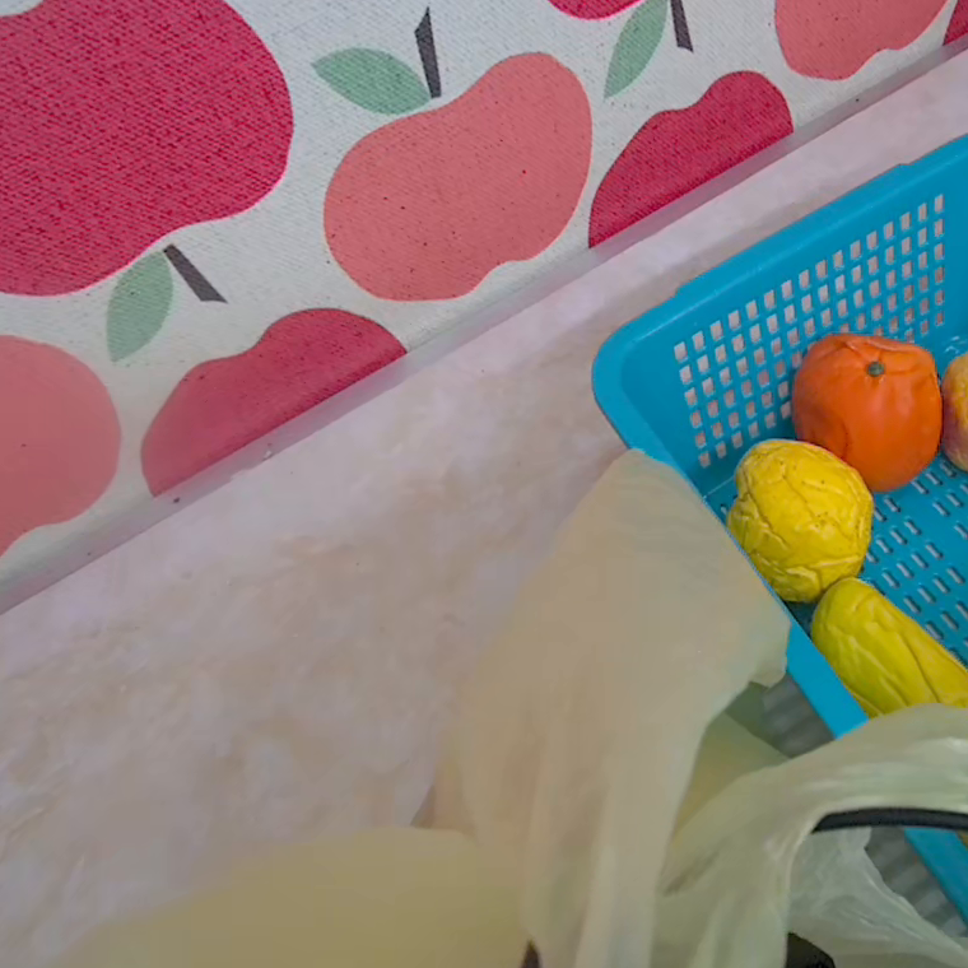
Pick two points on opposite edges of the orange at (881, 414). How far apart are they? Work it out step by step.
True size ≈ 7.1 cm
Opposite edges: (792, 408), (942, 419)
Apparent size = √((942 − 792)² + (419 − 408)²) = 150 px
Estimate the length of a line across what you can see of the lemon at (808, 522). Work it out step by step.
True size ≈ 6.9 cm
Opposite edges: (754, 446), (847, 577)
Apparent size = √((847 − 754)² + (577 − 446)²) = 161 px
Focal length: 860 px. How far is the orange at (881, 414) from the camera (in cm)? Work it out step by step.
Distance = focal length × true size ÷ apparent size = 860 × 7.1 ÷ 150 = 40.7 cm
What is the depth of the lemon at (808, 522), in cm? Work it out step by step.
Distance = focal length × true size ÷ apparent size = 860 × 6.9 ÷ 161 = 36.9 cm
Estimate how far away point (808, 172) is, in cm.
60.5
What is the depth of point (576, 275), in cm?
61.2
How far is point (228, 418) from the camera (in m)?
0.557
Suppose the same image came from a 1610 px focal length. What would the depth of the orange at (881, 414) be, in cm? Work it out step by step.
Distance = focal length × true size ÷ apparent size = 1610 × 7.1 ÷ 150 = 76.2 cm
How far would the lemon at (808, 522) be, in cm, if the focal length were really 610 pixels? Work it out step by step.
Distance = focal length × true size ÷ apparent size = 610 × 6.9 ÷ 161 = 26.1 cm
